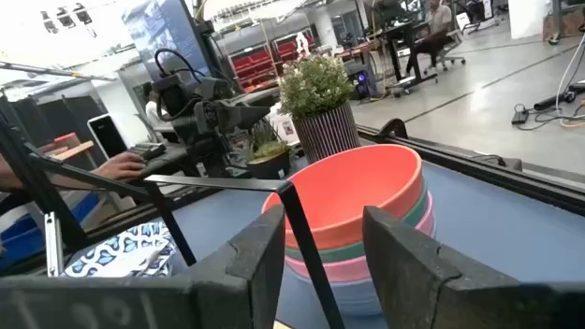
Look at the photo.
If you stretched a string from point 183,307 straight to point 448,135, how long would it be?
[a] 3.12m
[b] 7.02m
[c] 10.53m
[d] 4.68m
a
If you stretched a string from point 520,87 straight to point 92,121, how long would it be?
[a] 3.96m
[b] 2.53m
[c] 6.21m
a
If you stretched a string from point 74,182 straight to point 146,31, how long would it be?
[a] 0.46m
[b] 0.84m
b
